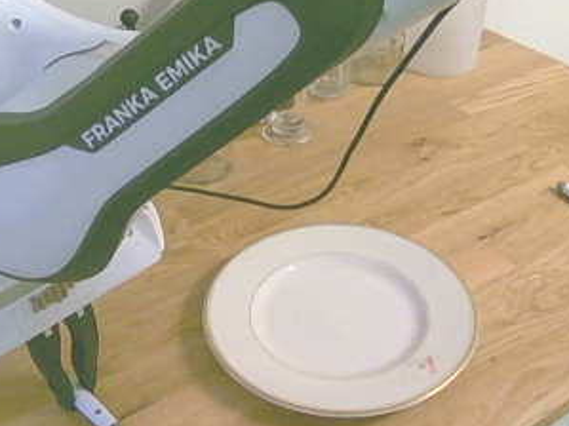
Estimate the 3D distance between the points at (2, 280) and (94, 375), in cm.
14.7
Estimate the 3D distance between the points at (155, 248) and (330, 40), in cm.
34.7
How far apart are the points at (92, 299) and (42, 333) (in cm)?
4.7
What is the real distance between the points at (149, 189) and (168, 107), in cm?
4.4
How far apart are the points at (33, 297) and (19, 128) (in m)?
0.23
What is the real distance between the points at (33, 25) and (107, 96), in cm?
13.6
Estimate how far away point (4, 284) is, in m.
0.53
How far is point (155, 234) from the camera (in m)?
0.61
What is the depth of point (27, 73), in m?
0.45
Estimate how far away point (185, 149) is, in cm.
33.8
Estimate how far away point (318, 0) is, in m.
0.30
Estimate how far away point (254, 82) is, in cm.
31.9
